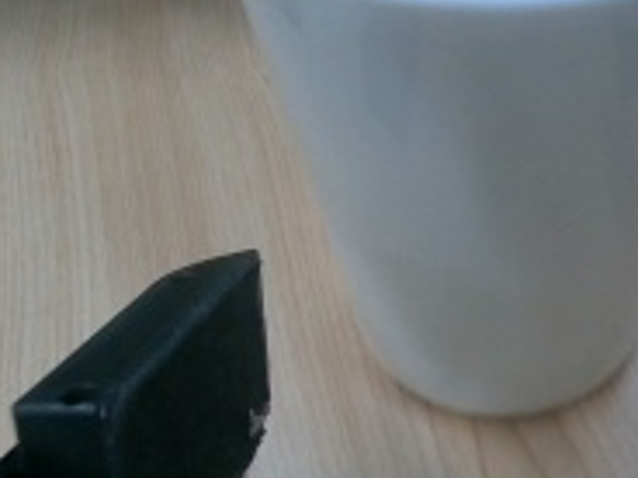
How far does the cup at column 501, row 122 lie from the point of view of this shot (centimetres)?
around 8.3 cm

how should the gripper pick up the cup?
grip its sides gently, keeping it level

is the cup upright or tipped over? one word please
upright

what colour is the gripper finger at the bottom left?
black

